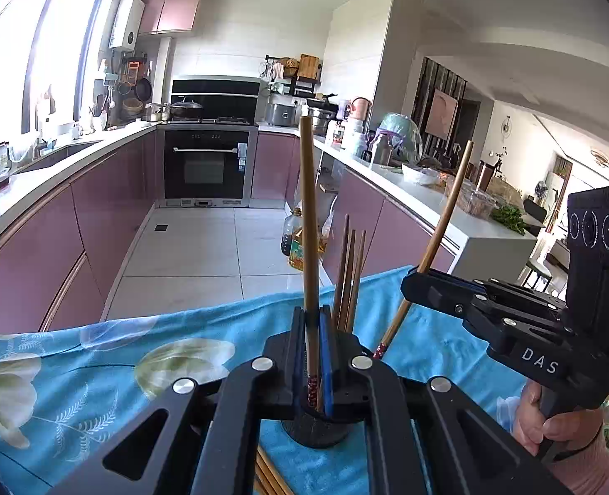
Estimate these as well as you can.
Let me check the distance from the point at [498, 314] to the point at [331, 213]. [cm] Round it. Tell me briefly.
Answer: From the point at [498, 314] to the point at [331, 213] it is 147 cm.
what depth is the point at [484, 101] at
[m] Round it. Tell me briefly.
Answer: The distance from the camera to the point at [484, 101] is 3.18 m.
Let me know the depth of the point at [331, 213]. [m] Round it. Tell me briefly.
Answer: Seen from the camera, the point at [331, 213] lies at a depth of 1.54 m.
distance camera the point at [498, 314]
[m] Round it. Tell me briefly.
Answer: The estimated depth of the point at [498, 314] from the camera is 0.10 m.
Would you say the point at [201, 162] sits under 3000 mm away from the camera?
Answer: yes
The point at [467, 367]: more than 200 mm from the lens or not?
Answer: yes
